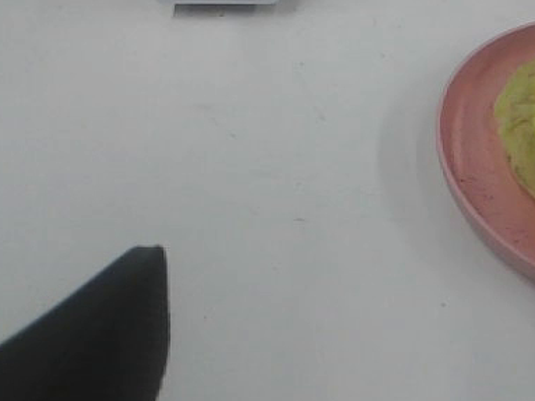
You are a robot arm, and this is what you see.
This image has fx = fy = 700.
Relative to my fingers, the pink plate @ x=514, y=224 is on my right.
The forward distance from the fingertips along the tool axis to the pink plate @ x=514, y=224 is 252 mm.
